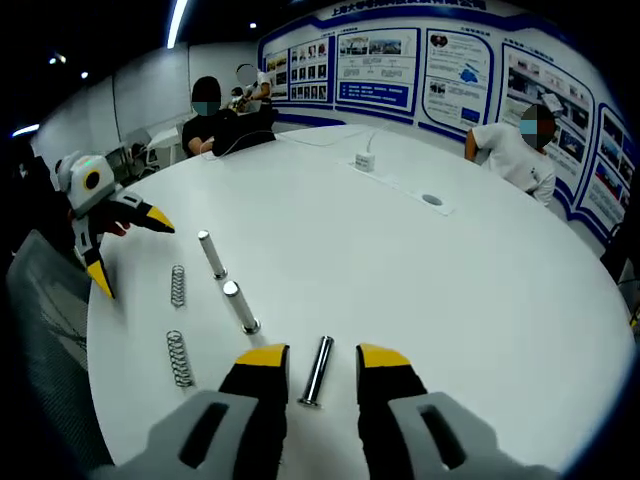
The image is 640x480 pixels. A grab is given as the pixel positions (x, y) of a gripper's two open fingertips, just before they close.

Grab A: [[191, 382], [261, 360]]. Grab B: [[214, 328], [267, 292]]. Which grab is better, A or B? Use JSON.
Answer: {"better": "B", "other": "misses"}

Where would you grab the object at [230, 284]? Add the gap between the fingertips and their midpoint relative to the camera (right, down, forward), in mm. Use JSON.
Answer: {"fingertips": [[222, 317], [263, 307]], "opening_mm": 34, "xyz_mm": [-62, 50, 149]}

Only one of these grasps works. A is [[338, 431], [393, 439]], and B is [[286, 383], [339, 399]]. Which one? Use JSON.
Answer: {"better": "B", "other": "misses"}

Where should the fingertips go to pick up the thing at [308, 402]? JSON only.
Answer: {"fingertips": [[297, 365], [339, 375]]}

